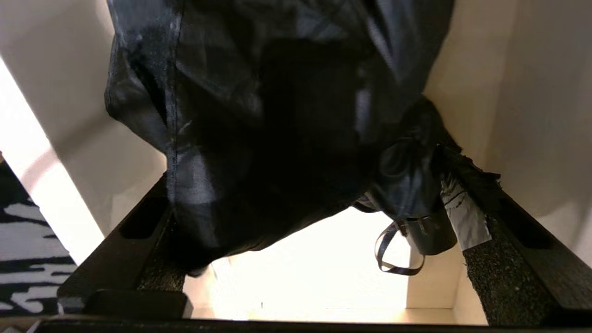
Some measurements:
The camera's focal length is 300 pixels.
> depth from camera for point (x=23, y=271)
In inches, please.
Estimated at 30 inches.
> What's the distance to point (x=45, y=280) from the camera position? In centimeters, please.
It's roughly 77 centimeters from the lens.
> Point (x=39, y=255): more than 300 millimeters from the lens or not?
Yes.
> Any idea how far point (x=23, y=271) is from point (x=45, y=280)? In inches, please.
Straight line: 2 inches.
